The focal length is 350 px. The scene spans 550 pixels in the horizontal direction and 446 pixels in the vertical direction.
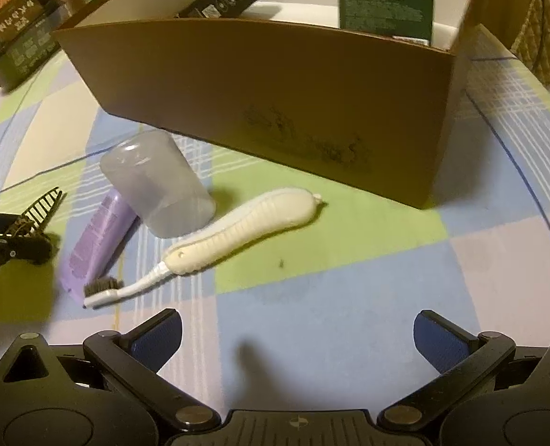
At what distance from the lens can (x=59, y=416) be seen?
0.05m

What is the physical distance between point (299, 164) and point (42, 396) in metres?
0.21

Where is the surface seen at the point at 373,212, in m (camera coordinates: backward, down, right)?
(-0.219, -0.007, 0.062)

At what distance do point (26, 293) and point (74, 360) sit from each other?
24.3 cm

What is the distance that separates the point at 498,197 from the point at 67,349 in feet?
0.80

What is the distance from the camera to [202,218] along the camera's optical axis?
242mm

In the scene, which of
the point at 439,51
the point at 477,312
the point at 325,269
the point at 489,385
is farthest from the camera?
the point at 325,269

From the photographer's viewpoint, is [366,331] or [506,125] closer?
[366,331]

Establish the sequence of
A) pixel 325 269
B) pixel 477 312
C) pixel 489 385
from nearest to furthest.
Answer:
pixel 489 385
pixel 477 312
pixel 325 269

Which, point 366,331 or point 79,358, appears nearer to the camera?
point 79,358

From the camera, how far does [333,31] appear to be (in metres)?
0.14

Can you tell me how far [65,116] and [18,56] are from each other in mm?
269

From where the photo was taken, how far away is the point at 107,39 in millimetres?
224

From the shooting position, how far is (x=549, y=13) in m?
0.50

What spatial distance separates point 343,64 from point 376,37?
2.5cm

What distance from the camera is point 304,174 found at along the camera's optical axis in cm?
24.7

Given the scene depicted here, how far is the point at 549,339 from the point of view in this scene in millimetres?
147

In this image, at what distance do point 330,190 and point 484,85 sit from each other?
0.18 m

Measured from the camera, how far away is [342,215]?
223mm

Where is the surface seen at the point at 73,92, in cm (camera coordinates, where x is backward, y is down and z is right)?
(-40.5, -17.7, -27.7)

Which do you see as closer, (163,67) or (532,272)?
(532,272)

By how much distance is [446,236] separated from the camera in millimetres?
198

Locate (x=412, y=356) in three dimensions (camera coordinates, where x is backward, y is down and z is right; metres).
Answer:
(-0.167, 0.070, 0.071)
